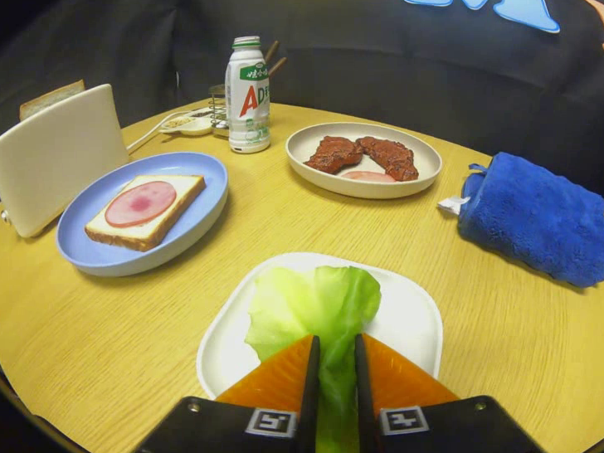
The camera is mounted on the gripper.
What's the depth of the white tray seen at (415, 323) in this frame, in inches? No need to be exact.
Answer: 6 inches.
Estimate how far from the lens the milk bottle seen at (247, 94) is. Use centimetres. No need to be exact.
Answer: 32 centimetres.
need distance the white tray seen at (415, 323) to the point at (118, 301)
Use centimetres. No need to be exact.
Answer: 23 centimetres.
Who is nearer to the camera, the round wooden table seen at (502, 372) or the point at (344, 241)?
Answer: The round wooden table seen at (502, 372).
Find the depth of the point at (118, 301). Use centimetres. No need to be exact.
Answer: 18 centimetres.
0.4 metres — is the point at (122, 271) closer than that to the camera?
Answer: Yes.
